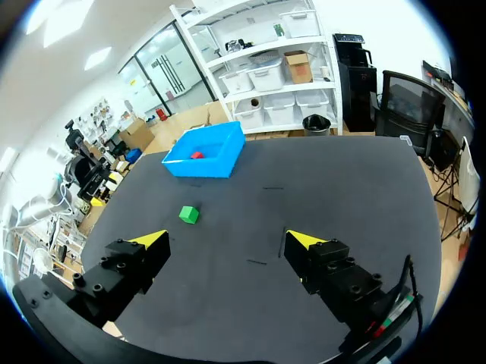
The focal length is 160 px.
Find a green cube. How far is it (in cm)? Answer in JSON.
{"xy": [190, 215], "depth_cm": 34.5}
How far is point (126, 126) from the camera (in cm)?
345.4
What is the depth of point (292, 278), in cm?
20.4
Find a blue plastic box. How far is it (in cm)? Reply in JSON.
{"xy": [208, 139], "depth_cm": 55.1}
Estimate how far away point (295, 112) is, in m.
1.388
